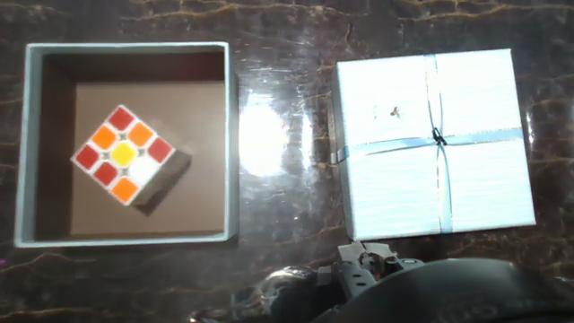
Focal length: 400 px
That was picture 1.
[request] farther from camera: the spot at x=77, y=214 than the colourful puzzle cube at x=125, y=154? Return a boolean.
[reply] true
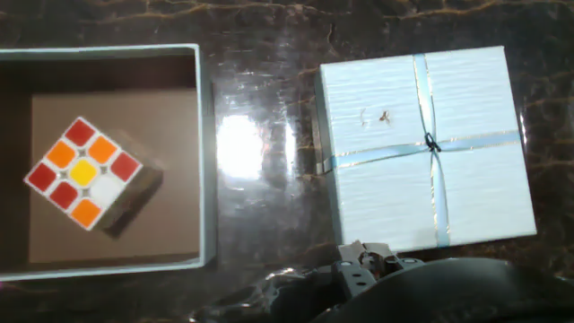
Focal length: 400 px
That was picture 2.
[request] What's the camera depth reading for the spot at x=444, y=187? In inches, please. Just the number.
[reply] 11.9
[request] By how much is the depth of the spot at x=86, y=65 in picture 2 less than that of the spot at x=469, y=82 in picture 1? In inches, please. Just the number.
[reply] 2.1
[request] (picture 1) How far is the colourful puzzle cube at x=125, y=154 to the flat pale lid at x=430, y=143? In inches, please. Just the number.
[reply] 9.5
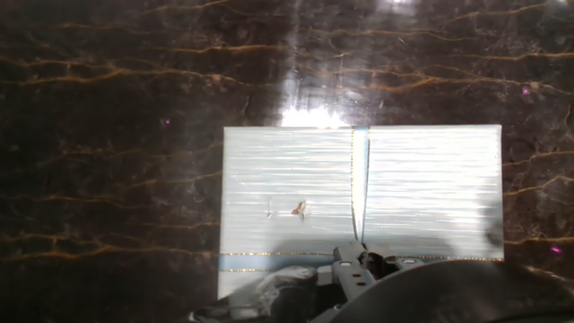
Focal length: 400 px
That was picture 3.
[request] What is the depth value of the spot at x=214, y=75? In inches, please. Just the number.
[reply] 13.4
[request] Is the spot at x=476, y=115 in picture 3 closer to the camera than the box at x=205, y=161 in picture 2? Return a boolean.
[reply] false
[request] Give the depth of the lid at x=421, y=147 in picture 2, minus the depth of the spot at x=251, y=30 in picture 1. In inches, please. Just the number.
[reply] -2.8
